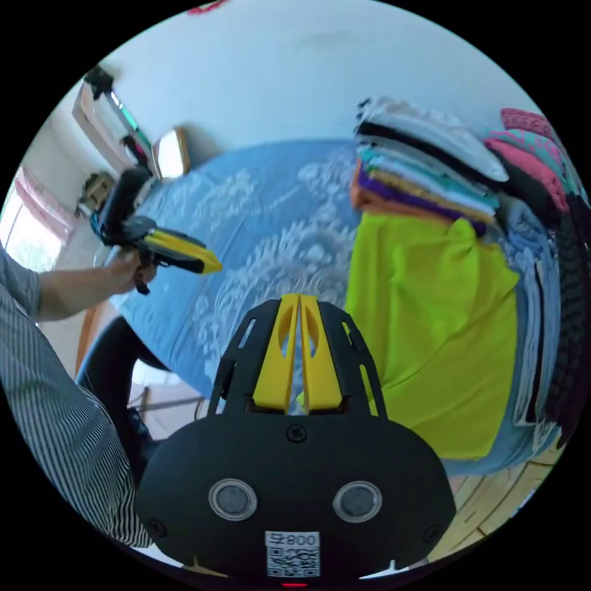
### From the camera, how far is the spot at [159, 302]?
Approximately 56.6 cm.

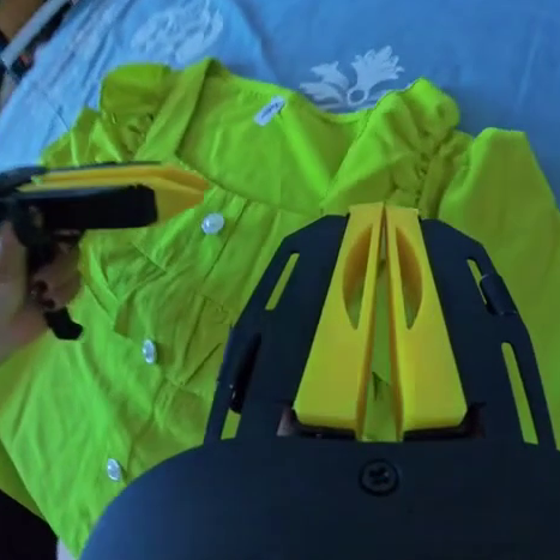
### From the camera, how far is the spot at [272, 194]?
Approximately 44.4 cm.

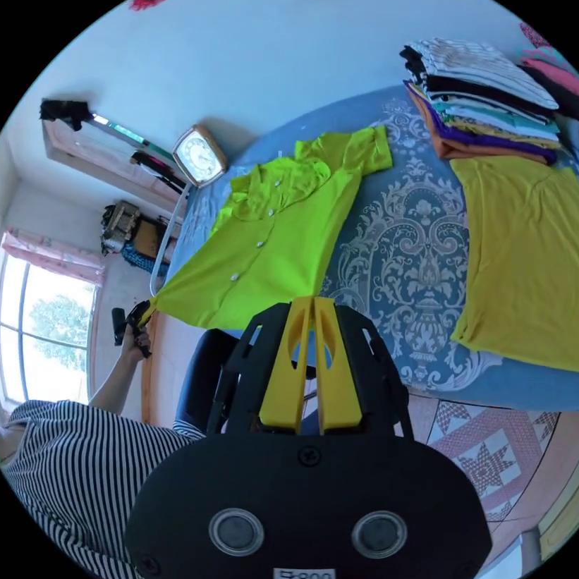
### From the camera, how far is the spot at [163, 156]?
Approximately 169.0 cm.

